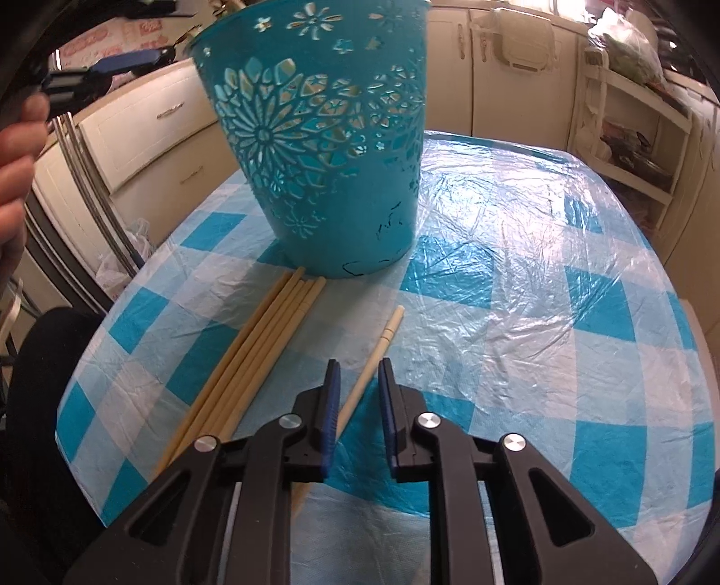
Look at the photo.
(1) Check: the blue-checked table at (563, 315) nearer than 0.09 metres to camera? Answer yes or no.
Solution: No.
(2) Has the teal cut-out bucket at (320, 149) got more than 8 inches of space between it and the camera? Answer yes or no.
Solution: No.
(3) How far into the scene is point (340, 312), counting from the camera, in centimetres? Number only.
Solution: 15.8
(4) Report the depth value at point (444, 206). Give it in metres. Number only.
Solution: 0.214
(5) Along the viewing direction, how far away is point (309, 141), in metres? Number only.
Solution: 0.101
